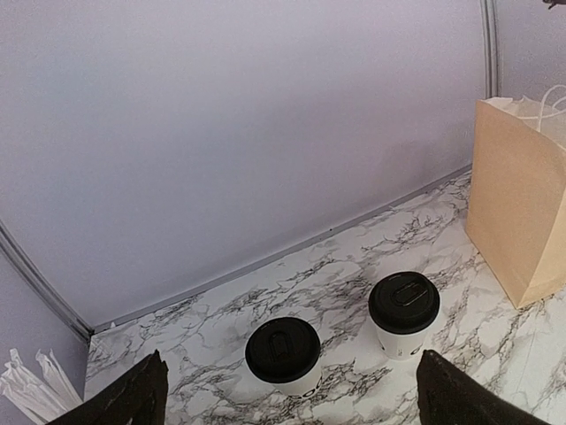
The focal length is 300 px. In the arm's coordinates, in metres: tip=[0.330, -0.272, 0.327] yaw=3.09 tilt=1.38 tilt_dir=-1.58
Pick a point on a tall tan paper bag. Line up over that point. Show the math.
Tall tan paper bag: at (522, 204)
Where the gripper would land: below the picture
Error right in the picture: about 0.298 m
Error up in the picture: about 0.235 m
Picture right, in the arm's axes = (cos(yaw), sin(yaw)) = (cos(3.09), sin(3.09)) = (-0.999, 0.052)
Picture up, in the arm's axes = (-sin(yaw), cos(yaw)) = (-0.052, -0.999)
Move = error right * picture right + error up * picture up = 0.298 * (-0.999, 0.052) + 0.235 * (-0.052, -0.999) = (-0.310, -0.219) m
New position = tip + move = (0.330, -0.272) + (-0.310, -0.219) = (0.020, -0.491) m
Distance to move = sqrt((-0.310)^2 + (-0.219)^2) = 0.380 m
Lined up before moving (within 0.02 m)? 0.380 >= 0.02, so no
